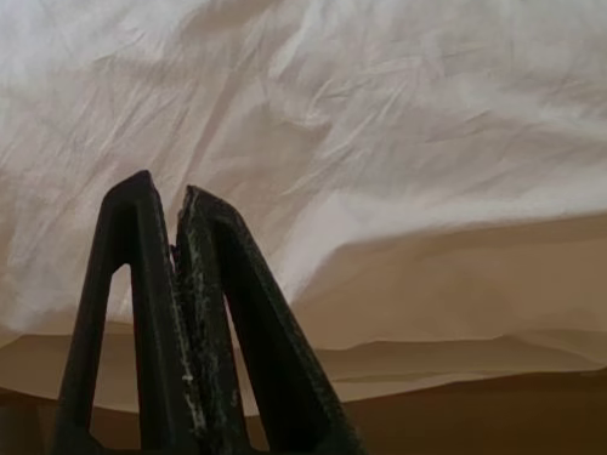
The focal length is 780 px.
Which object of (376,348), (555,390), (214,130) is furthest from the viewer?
(555,390)

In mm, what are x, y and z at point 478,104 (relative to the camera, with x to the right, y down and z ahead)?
(92, -68, 473)

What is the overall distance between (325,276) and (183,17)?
0.169m

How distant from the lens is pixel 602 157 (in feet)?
1.571

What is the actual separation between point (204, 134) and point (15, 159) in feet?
0.353

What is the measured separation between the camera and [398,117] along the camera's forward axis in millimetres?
469

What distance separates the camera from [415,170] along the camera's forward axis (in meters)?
0.471

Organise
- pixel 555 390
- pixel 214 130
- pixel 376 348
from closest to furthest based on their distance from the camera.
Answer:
pixel 214 130
pixel 376 348
pixel 555 390

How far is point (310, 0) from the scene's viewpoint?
482 millimetres

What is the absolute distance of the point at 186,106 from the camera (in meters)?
0.445

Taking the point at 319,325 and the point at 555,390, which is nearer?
the point at 319,325

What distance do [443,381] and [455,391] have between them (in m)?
0.193

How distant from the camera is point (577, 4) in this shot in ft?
1.640

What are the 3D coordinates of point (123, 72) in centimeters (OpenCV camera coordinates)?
(-10.3, -8.9, 43.9)

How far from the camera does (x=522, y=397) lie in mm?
849

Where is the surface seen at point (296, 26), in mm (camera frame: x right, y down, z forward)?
(-7, -118, 475)

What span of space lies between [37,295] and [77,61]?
13.7 centimetres

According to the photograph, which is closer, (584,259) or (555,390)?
(584,259)

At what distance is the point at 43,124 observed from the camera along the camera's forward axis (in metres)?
0.421

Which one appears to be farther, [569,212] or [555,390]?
[555,390]

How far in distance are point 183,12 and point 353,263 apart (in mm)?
174

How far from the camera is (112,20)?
1.479 feet

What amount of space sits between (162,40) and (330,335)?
196 mm
